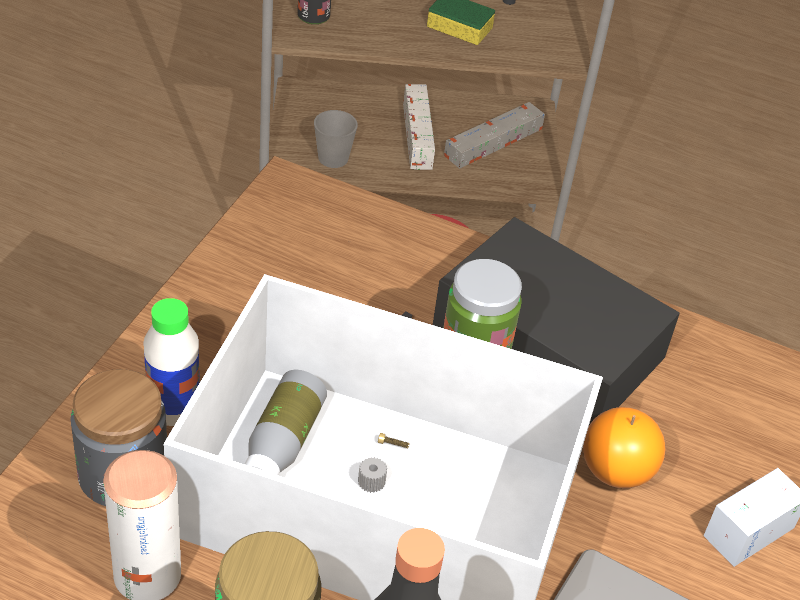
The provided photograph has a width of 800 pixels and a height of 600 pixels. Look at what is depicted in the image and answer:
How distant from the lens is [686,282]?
2680mm

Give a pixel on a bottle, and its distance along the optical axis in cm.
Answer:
[172, 356], 115.6 cm

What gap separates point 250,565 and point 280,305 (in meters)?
0.31

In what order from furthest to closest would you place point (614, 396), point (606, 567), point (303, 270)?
1. point (303, 270)
2. point (614, 396)
3. point (606, 567)

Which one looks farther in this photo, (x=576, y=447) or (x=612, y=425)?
(x=612, y=425)

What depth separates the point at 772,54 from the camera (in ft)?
10.67

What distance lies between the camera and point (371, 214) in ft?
4.70

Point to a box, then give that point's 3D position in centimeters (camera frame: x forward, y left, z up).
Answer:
[576,312], at (126.9, -16.2, -1.1)

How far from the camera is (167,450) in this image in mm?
1057

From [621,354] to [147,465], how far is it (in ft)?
1.47

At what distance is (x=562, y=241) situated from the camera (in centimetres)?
273.1

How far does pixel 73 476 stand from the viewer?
1170 millimetres

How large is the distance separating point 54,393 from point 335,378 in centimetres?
122.9

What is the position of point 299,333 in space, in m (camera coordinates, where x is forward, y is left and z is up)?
(1.218, 0.088, -0.029)

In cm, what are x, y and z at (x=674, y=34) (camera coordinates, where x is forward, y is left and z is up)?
(327.4, -64.9, 62.7)

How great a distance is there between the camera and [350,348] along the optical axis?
1.21 m

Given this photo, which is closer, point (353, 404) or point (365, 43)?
point (353, 404)

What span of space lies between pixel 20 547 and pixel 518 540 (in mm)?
408

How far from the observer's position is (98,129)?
2845 millimetres
